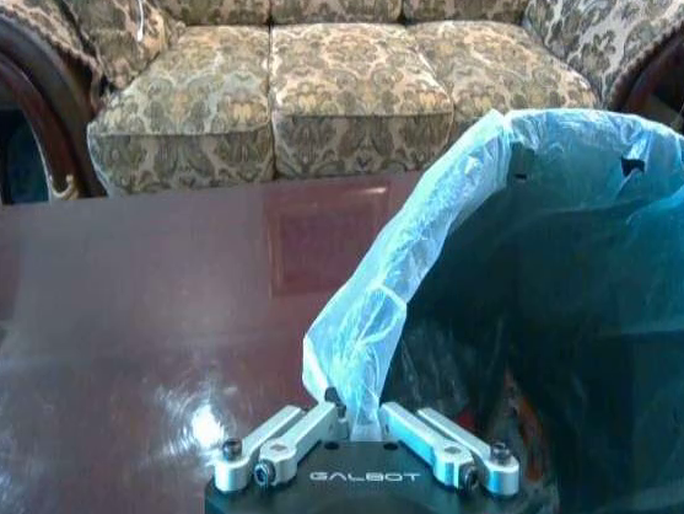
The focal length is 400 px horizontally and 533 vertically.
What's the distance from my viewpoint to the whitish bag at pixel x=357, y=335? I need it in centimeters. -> 19.0 centimeters
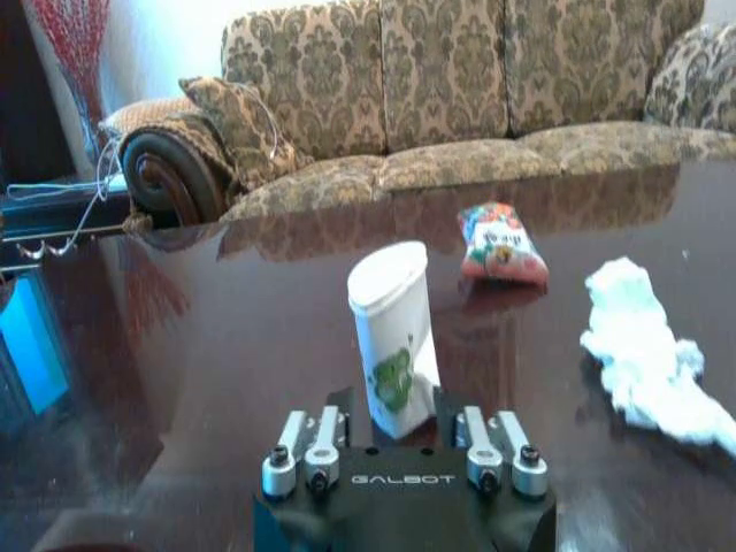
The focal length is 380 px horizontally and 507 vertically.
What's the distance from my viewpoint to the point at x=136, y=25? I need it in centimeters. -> 197.5 centimeters
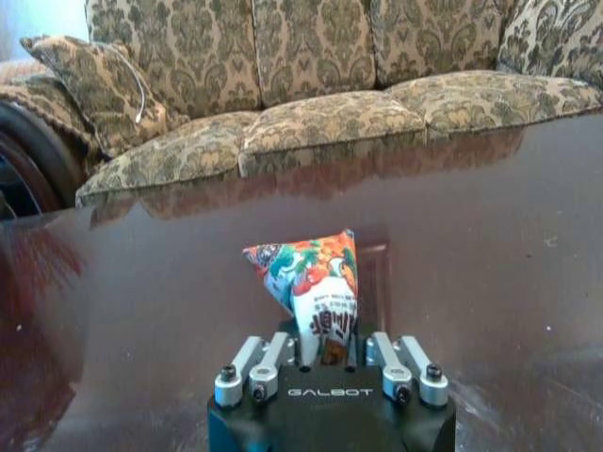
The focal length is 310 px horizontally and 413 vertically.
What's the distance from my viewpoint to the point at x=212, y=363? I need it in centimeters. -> 22.4 centimeters
